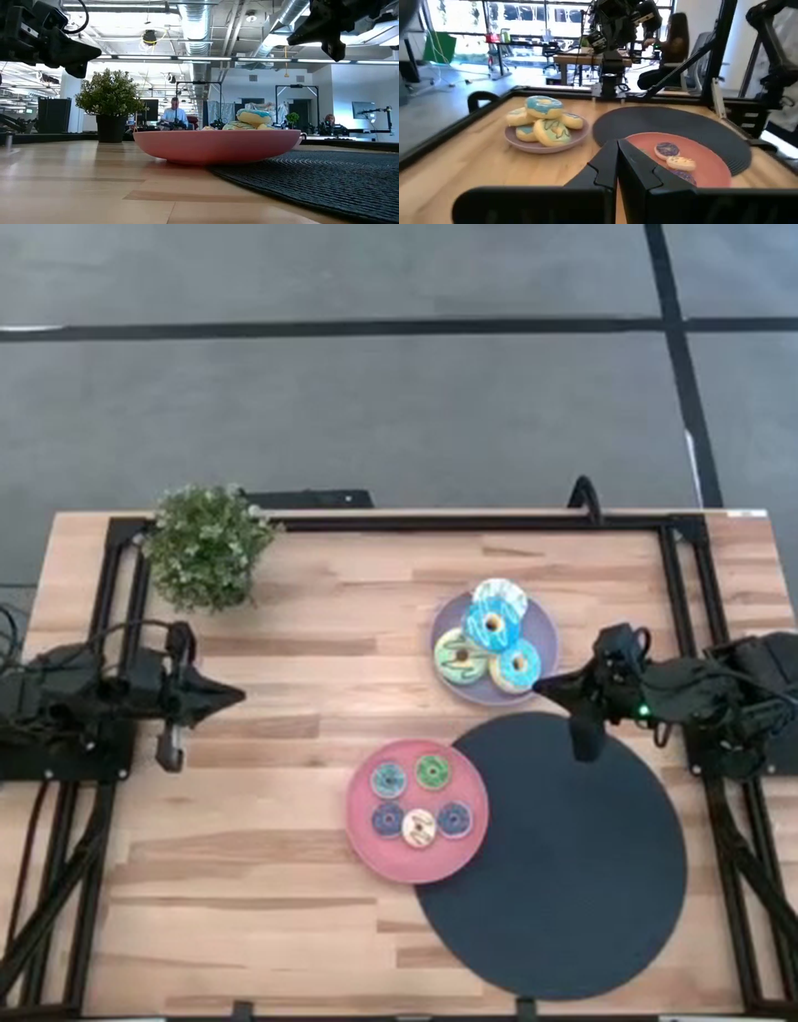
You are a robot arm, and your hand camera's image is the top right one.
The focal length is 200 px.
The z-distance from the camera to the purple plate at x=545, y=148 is 39.3 centimeters.
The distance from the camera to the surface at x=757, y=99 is 78.7 centimeters.
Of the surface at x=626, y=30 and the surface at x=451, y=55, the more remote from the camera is the surface at x=451, y=55.
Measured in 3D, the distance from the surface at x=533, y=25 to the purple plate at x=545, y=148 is 418.9 centimeters.
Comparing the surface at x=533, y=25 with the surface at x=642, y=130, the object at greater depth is the surface at x=533, y=25.
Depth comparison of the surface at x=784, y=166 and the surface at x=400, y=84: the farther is the surface at x=400, y=84.
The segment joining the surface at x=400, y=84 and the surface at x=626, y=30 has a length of 357.6 centimeters.
